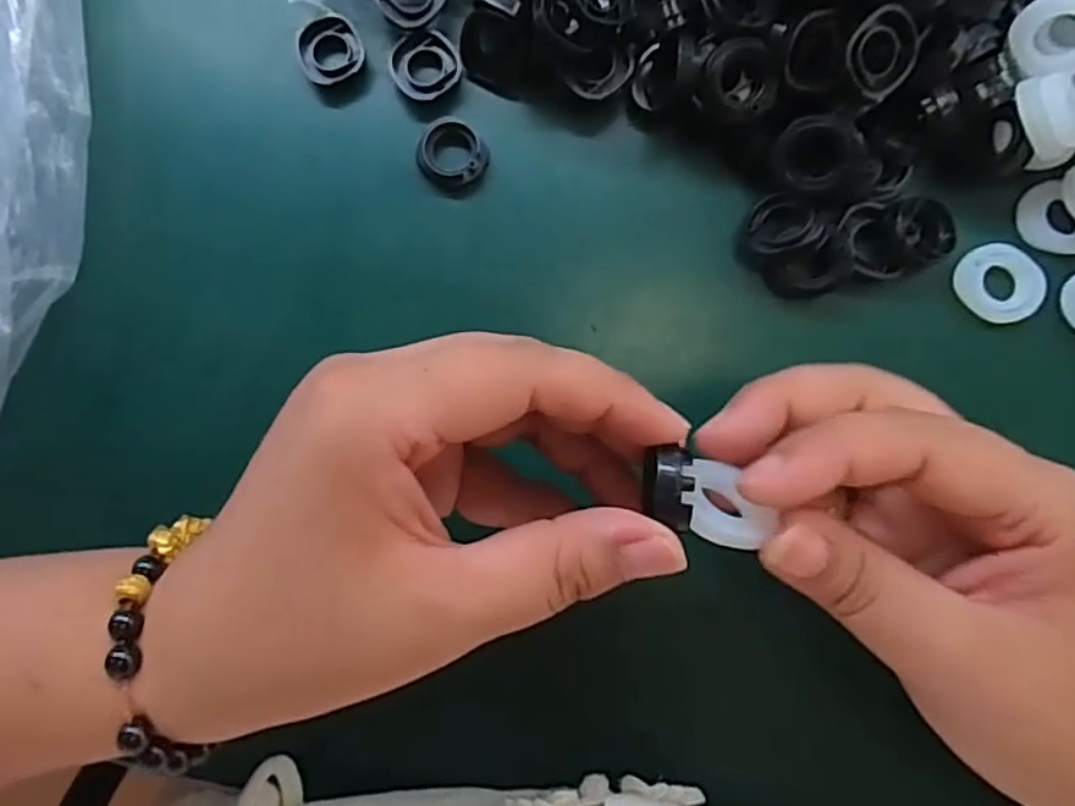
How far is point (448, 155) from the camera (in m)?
0.258
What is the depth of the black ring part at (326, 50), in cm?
27.0
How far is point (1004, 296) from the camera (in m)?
0.241
